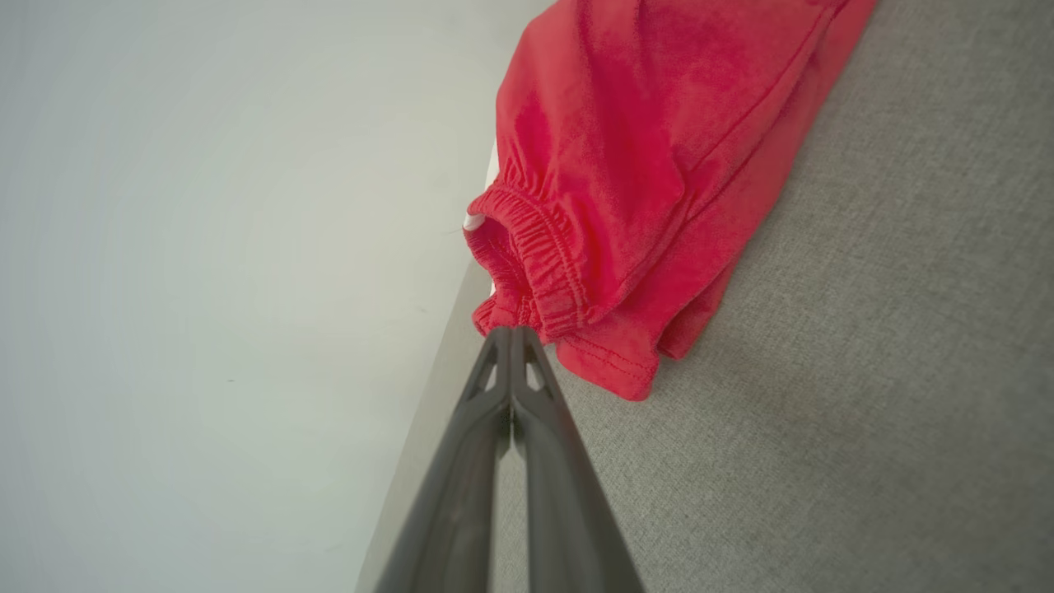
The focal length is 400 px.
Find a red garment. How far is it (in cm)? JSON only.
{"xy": [664, 91], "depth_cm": 17.1}
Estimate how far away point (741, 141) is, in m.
0.165
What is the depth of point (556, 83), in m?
0.175
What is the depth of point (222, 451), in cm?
60.8
